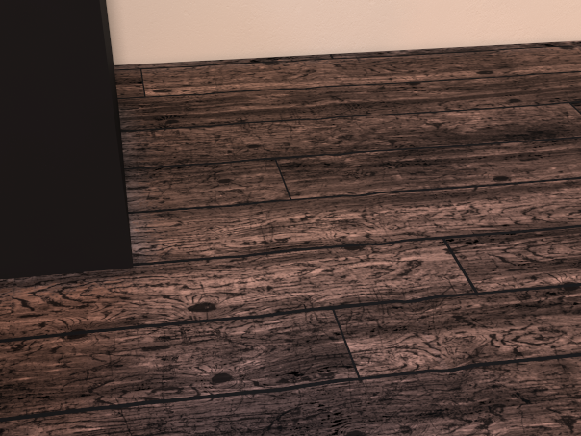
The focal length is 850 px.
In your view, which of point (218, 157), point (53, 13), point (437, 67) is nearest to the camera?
point (53, 13)

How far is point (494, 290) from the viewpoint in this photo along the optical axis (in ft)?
5.71

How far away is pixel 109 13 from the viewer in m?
2.57

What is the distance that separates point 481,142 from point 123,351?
1181 mm

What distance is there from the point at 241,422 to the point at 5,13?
776 mm

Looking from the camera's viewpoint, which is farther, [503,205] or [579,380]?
[503,205]

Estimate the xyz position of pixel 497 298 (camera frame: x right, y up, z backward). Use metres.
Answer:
(0.42, -0.16, -1.72)

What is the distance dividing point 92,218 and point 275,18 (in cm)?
123

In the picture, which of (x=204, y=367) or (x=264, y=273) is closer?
(x=204, y=367)

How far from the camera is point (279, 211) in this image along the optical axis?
1974mm

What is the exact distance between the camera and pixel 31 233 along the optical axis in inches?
65.8

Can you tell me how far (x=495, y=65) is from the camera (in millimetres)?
2737

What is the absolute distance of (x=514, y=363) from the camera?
61.4 inches

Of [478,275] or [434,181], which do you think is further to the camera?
[434,181]

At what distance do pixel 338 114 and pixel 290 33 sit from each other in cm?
44

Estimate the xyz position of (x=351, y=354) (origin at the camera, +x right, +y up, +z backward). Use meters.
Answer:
(0.11, -0.25, -1.57)

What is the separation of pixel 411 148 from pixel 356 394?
932 mm

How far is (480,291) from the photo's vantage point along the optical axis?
68.4 inches

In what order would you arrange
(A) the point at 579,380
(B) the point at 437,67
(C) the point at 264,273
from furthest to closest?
(B) the point at 437,67, (C) the point at 264,273, (A) the point at 579,380

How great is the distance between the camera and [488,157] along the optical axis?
2218mm

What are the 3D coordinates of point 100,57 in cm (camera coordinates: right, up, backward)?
(-33, 27, -148)

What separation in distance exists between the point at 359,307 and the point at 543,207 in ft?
1.98

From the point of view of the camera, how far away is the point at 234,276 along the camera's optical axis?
1.76 m
